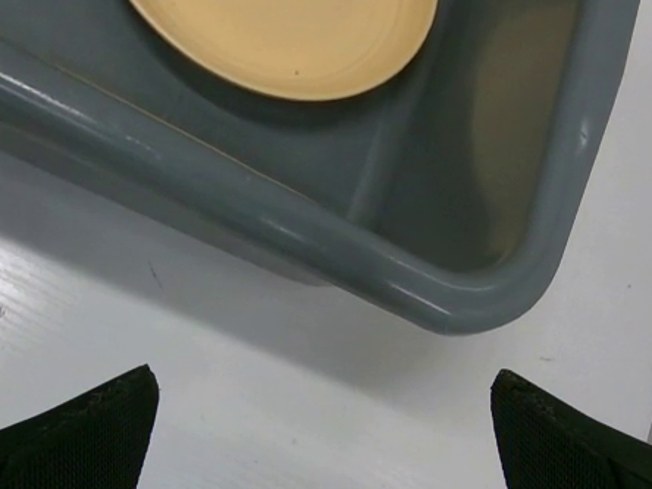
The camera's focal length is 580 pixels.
Prompt: Which side of the frame should the arm head for if it wants to avoid the plastic bin at (425, 193): left or right?
Response: left

Prompt: To centre the plastic bin at (425, 193) in a zoomed-in view, which direction should the view window pan, right or left?
Response: right

